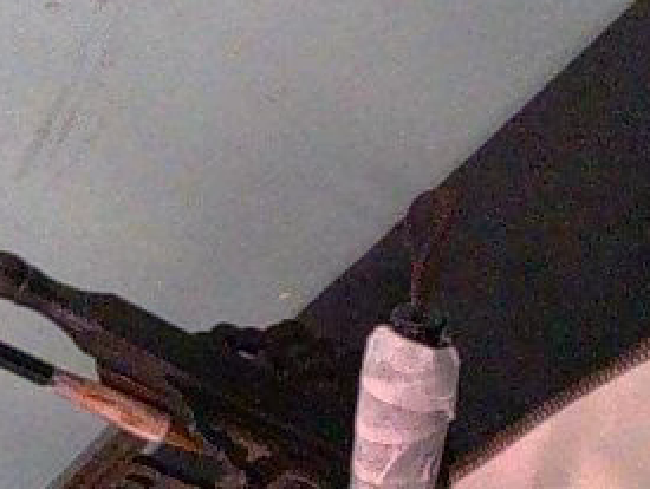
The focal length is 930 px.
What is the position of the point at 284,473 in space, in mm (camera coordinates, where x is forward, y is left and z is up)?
(280, 12, -69)

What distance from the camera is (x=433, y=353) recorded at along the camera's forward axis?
14.1 cm

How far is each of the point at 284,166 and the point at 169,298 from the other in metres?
0.114

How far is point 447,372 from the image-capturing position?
14.4 centimetres

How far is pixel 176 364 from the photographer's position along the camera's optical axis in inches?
10.71

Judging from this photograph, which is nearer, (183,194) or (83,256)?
(183,194)

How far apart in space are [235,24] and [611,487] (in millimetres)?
234

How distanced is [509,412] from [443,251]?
10.1cm

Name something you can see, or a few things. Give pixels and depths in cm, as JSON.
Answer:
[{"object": "tan handle", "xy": [393, 440], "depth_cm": 14.9}]

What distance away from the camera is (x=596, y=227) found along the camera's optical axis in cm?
31.8

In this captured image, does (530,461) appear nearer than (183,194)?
Yes

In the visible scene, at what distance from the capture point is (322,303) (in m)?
0.481

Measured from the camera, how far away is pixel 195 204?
45.5cm

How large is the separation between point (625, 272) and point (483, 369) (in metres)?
0.067

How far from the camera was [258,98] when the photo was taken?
410 mm

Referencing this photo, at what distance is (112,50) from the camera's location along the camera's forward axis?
39.6 centimetres

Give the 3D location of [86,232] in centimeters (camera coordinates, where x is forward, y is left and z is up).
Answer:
(47.1, 12.1, 0.6)

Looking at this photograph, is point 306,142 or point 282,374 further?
point 306,142
